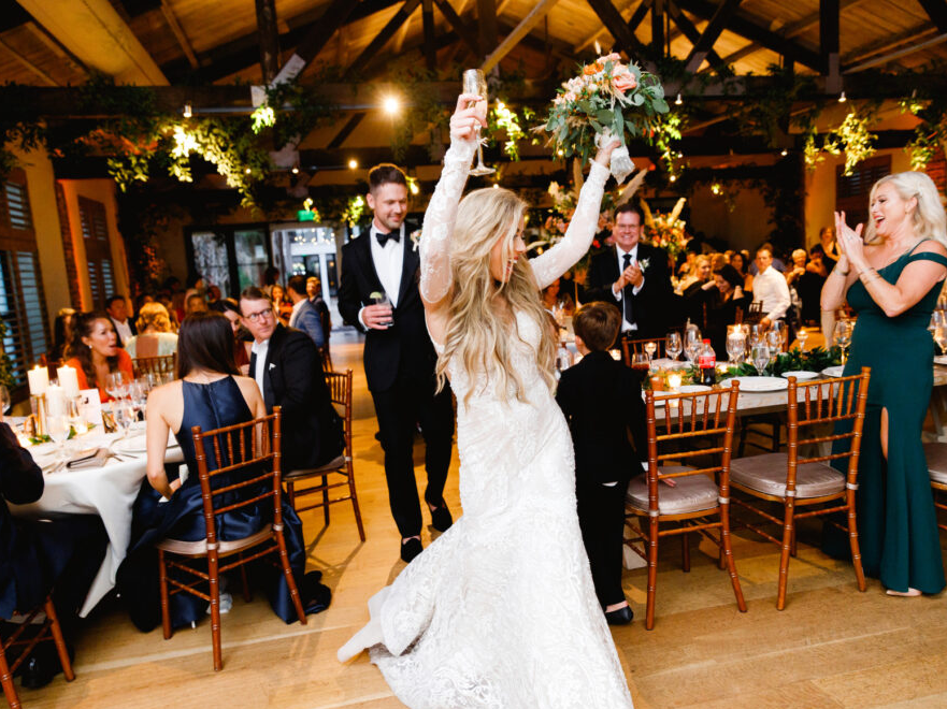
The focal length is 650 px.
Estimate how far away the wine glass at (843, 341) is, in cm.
372.9
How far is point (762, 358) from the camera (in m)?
3.331
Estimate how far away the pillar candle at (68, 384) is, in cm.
327.9
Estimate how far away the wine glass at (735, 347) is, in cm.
343.4
